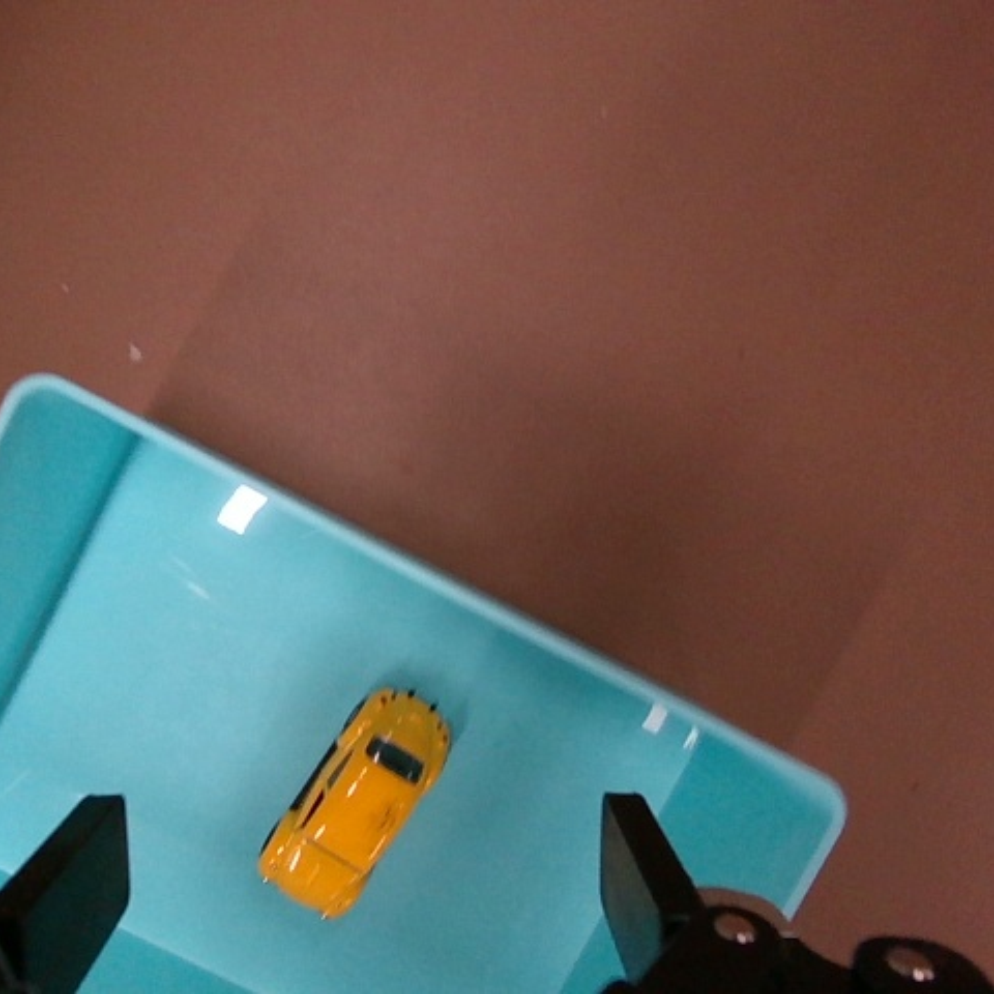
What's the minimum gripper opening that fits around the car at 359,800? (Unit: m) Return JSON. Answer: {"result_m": 0.041}
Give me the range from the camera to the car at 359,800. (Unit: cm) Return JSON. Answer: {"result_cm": 31.6}
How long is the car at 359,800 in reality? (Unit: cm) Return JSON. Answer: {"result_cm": 9.3}
